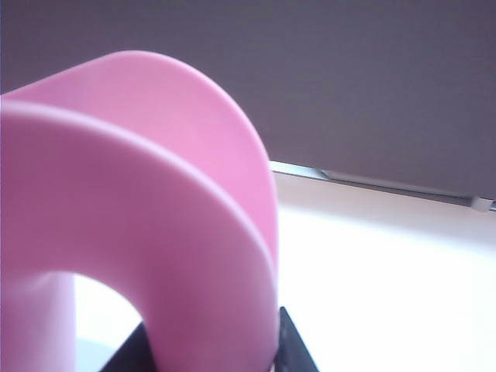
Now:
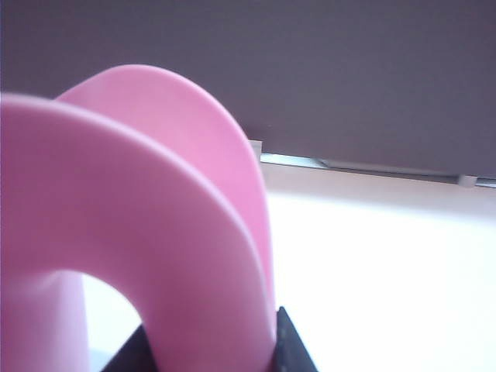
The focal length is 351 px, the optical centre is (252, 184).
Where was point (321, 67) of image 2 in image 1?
[325, 70]
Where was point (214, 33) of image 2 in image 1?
[212, 28]
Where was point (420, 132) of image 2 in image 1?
[431, 148]
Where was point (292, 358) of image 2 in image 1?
on the gripper
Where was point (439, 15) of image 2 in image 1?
[459, 20]
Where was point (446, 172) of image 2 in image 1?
[458, 193]
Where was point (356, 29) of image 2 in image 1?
[366, 31]
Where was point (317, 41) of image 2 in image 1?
[322, 42]
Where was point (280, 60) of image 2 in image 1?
[282, 60]
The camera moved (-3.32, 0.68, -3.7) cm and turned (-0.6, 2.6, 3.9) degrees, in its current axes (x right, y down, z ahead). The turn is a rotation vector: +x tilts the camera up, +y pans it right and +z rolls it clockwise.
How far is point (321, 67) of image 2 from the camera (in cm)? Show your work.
Same point in image 1: (325, 70)
Lens distortion: small
Corrected for the turn = (325, 70) rotated by (0.6, -2.6, -3.9) degrees = (301, 63)
Parallax in x = 301 - 321 = -20 px
Pixels from centre = 301 - 252 = 49 px
Depth = (focal length * move right - pixels from centre * move ahead) / parallax = (351 * (-3.32) - 49 * (-3.7)) / (-20) = (-1165.32 - (-181.3)) / (-20) = -984.02 / (-20) = 49.2 cm
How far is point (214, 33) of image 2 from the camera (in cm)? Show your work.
Same point in image 1: (212, 28)
Lens distortion: small
Corrected for the turn = (212, 28) rotated by (0.6, -2.6, -3.9) degrees = (185, 26)
Parallax in x = 185 - 214 = -29 px
Pixels from centre = 185 - 252 = -67 px
Depth = (focal length * move right - pixels from centre * move ahead) / parallax = (351 * (-3.32) - (-67) * (-3.7)) / (-29) = (-1165.32 - 247.9) / (-29) = -1413.22 / (-29) = 48.7 cm
